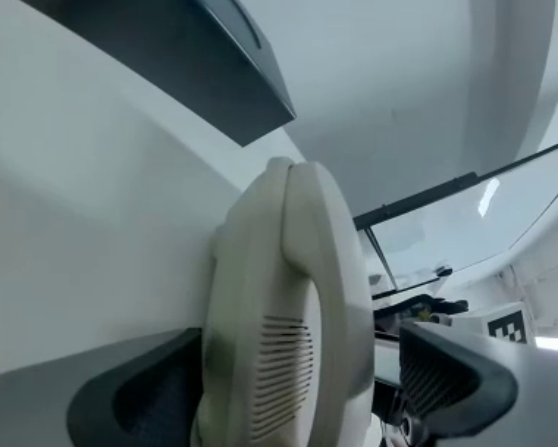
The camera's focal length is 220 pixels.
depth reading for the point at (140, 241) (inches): 4.2
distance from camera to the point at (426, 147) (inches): 27.9
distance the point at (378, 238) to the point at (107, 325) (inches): 26.4
